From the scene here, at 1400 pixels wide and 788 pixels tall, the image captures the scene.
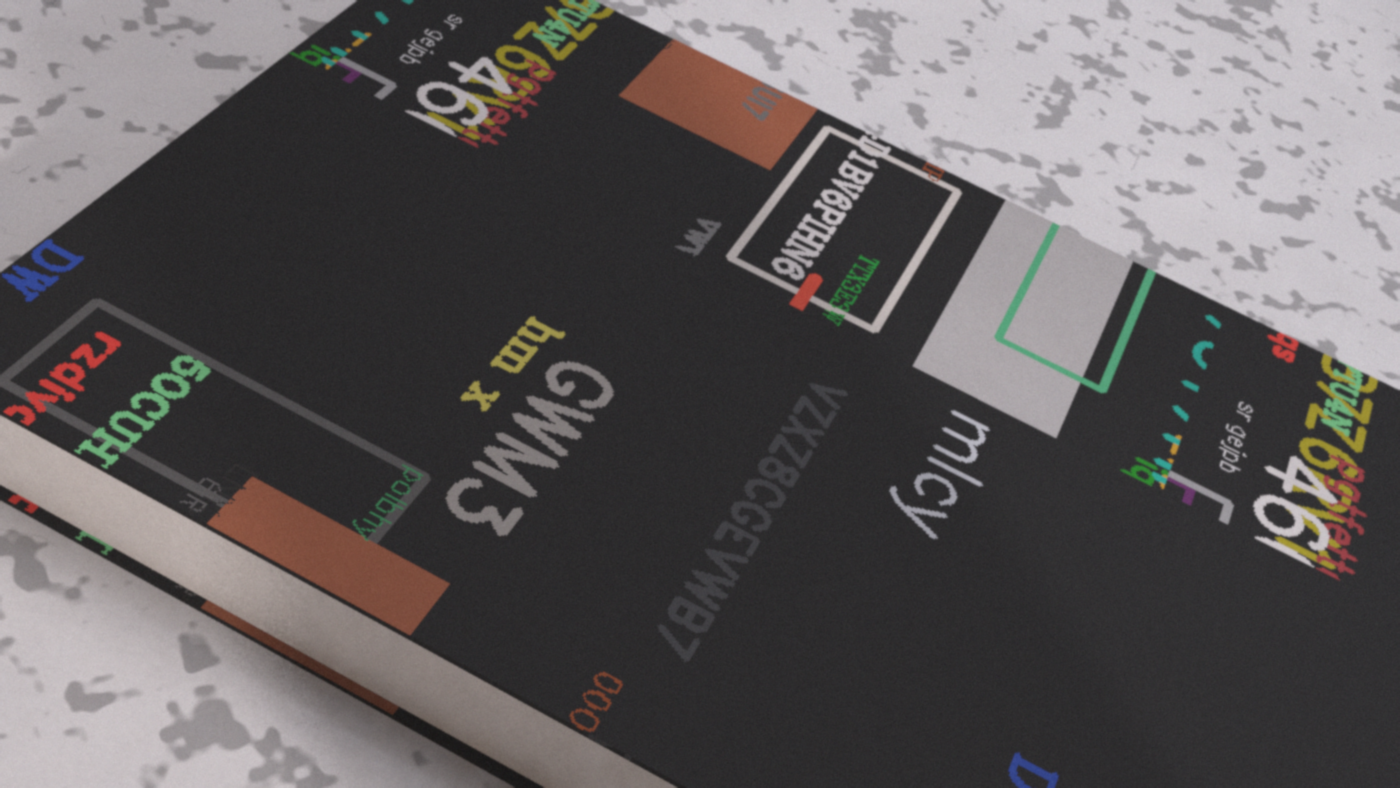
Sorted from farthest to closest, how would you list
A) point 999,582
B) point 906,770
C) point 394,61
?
point 394,61
point 999,582
point 906,770

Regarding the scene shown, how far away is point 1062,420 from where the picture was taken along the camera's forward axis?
0.262m

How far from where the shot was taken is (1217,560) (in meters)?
0.249

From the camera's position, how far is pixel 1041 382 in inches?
10.49

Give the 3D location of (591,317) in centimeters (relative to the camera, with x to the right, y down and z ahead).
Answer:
(-1.6, -1.1, 25.2)

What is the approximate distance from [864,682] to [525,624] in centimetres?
4.3

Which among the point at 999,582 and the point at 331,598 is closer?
the point at 331,598

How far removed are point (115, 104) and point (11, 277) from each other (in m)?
0.065

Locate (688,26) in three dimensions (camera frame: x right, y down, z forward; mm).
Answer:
(-2, -73, 343)

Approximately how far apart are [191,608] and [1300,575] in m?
0.156

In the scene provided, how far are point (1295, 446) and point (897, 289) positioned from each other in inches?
2.64

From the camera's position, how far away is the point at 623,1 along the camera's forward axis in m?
0.344

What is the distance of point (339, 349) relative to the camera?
0.235m

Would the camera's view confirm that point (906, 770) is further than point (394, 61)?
No

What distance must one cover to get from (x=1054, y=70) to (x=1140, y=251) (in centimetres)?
5.7

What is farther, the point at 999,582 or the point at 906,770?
the point at 999,582

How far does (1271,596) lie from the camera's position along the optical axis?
0.247 m

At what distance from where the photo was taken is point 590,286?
0.256m

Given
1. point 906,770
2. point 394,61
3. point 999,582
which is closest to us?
point 906,770

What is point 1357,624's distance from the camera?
24.7 cm

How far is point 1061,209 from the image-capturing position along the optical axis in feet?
1.088

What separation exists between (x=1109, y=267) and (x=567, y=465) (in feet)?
0.362

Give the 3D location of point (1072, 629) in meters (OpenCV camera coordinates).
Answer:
(0.050, 0.032, 0.233)
